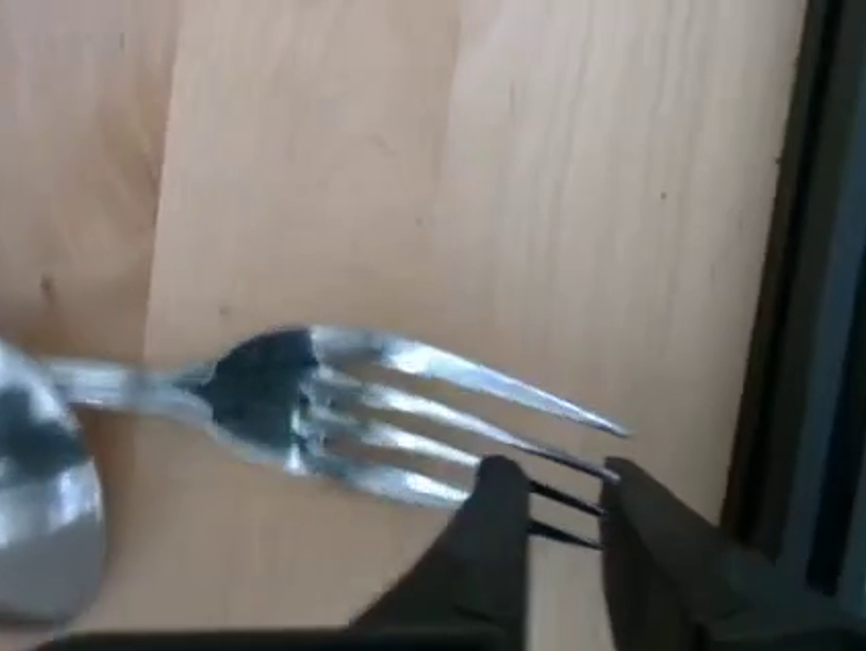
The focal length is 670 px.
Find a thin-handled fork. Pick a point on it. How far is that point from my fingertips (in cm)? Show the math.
Where the fingertips would meet: pixel (549, 486), depth ≈ 10.9 cm
Thin-handled fork: pixel (278, 399), depth ≈ 11.1 cm
Ahead = object depth - fingertip depth = 11.1 - 10.9 = 0.2 cm
Right of the fingertips ≈ -4.5 cm
Down from the fingertips ≈ -1.4 cm
Straight-line distance = √(ahead² + right² + down²) = √(0.2² + (-4.5)² + (-1.4)²) = 4.7 cm
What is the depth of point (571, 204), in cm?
11.4
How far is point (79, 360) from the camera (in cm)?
10.6
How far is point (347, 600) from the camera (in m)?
0.115
